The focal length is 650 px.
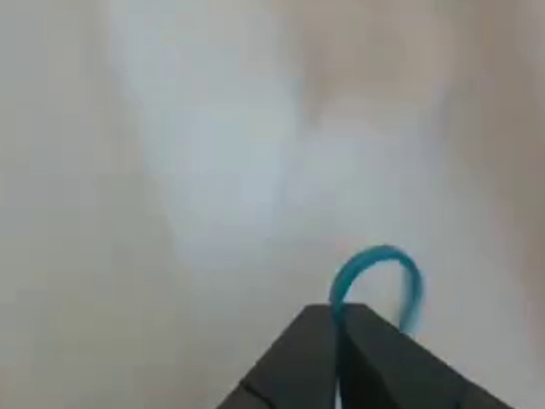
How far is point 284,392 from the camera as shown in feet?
0.239

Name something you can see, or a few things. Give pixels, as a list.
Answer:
- thin blue rubber band (380, 278)

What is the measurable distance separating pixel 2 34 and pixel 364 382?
115mm

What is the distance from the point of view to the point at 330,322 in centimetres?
9.8

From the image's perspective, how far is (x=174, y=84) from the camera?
15.6cm

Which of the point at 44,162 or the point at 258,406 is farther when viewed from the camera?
the point at 44,162

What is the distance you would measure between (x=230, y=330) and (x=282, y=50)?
71 mm

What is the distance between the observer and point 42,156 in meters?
0.146

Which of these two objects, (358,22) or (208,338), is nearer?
(208,338)

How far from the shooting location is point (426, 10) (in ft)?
0.584

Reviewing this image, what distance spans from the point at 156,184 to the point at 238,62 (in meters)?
0.037

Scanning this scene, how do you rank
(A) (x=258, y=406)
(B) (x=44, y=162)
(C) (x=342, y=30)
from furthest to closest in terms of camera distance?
(C) (x=342, y=30)
(B) (x=44, y=162)
(A) (x=258, y=406)

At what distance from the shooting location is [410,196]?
169 millimetres

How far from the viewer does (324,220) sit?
0.162 metres

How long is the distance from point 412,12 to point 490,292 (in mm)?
78

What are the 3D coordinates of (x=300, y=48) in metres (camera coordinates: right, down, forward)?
(0.007, -0.040, 0.167)

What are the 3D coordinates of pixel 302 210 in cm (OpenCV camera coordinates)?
(0.7, 0.2, 16.0)

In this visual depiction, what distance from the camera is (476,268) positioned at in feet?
0.561
